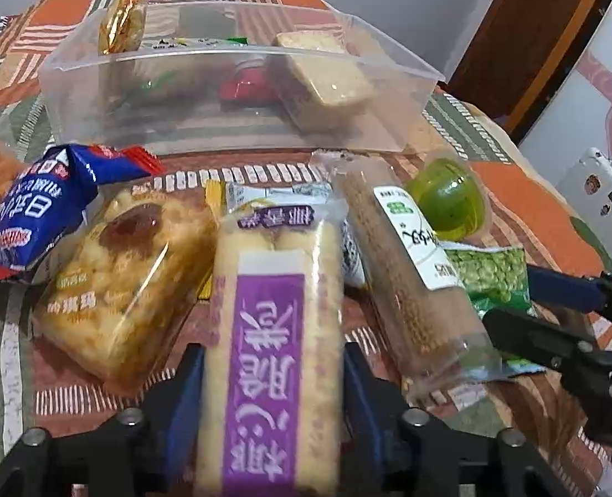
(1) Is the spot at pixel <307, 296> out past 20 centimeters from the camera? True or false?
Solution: False
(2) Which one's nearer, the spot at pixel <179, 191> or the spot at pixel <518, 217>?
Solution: When the spot at pixel <179, 191> and the spot at pixel <518, 217> are compared by distance to the camera, the closer is the spot at pixel <179, 191>.
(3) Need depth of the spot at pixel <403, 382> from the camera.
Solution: The spot at pixel <403, 382> sits 12.1 centimeters from the camera.
